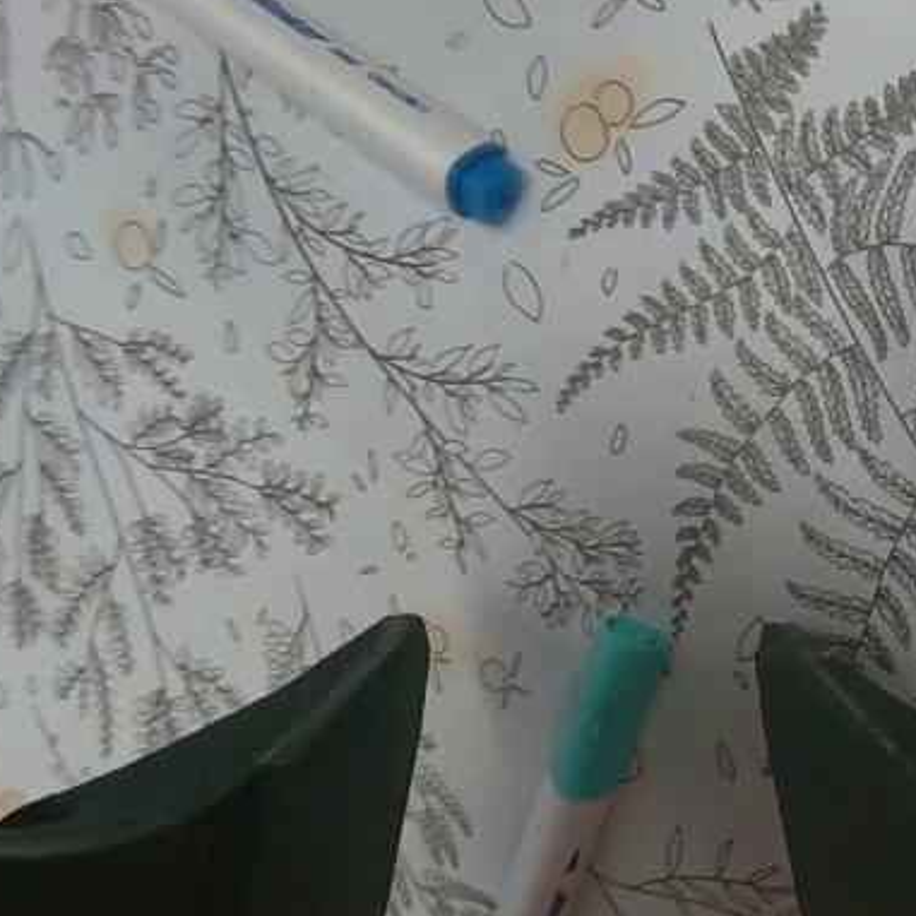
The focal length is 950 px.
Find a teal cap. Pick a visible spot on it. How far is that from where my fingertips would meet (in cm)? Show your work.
Where the fingertips would meet: at (590, 639), depth ≈ 14.9 cm
Teal cap: at (626, 662), depth ≈ 15.7 cm
Forward = object depth - fingertip depth = 15.7 - 14.9 = 0.8 cm
Right of the fingertips ≈ 0.6 cm
Down from the fingertips ≈ 0.5 cm
Total distance = √(forward² + right² + down²) = √(0.8² + 0.6² + 0.5²) = 1.1 cm
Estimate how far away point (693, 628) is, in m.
0.160
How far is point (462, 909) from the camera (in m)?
0.186
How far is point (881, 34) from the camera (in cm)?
13.5
